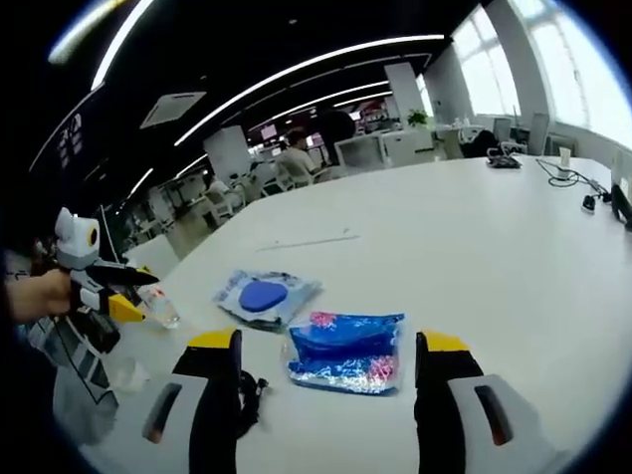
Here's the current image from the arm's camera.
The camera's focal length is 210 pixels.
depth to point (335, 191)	835 mm
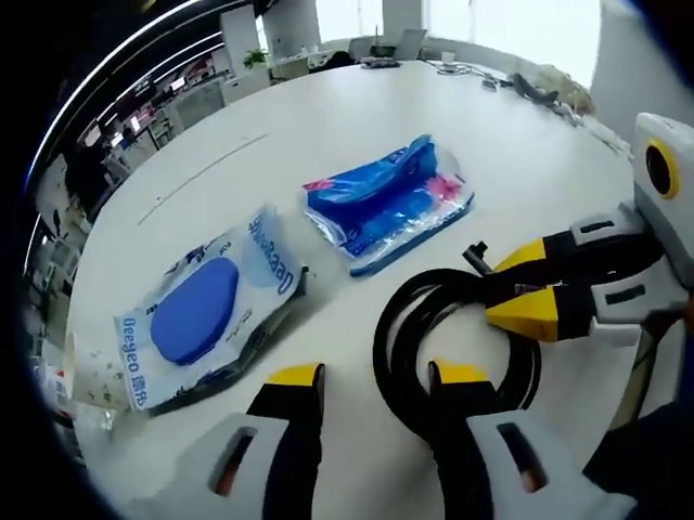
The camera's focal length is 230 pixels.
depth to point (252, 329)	120 mm
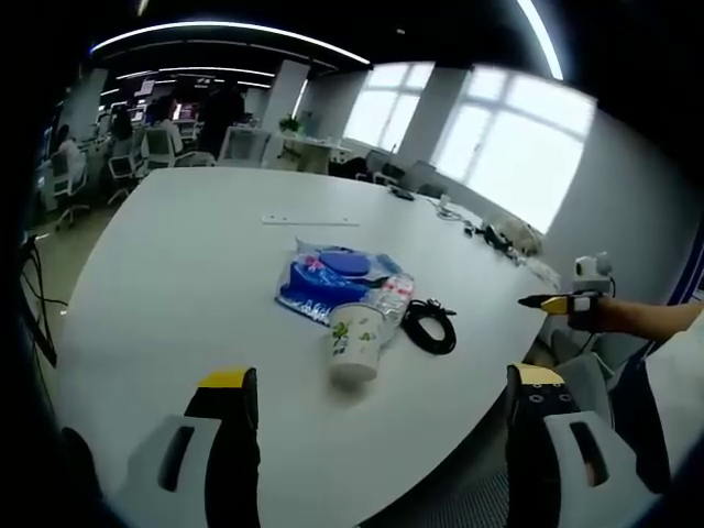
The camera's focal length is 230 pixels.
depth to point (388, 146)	3355 mm
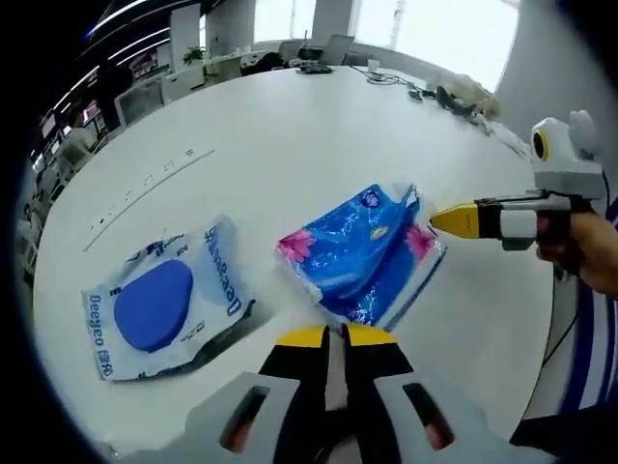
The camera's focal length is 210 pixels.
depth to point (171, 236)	175 mm
